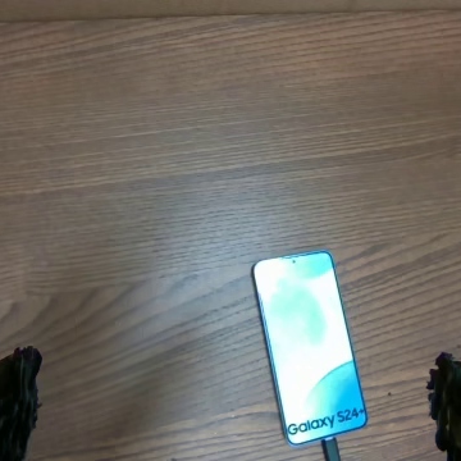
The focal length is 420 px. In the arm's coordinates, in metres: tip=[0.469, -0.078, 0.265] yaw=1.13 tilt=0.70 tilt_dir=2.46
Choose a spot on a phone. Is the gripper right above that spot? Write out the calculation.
Phone: pixel (322, 404)
Going straight down, the gripper lands at: (175, 338)
Offset right in the image ≈ 0.125 m
Offset up in the image ≈ -0.055 m
Image right, in the arm's axes = (cos(yaw), sin(yaw)) = (cos(1.13), sin(1.13)) = (0.427, 0.904)
Image up, in the arm's axes = (-sin(yaw), cos(yaw)) = (-0.904, 0.427)
Move = offset right × image right + offset up × image up = 0.125 × (0.427, 0.904) + (-0.055) × (-0.904, 0.427) = (0.103, 0.090) m
New position = tip + move = (0.469, -0.078) + (0.103, 0.090) = (0.572, 0.012) m
Length of the move = √(0.103² + 0.090²) = 0.137 m
Lined up (within 0.02 m)? 0.137 ≥ 0.02, so no
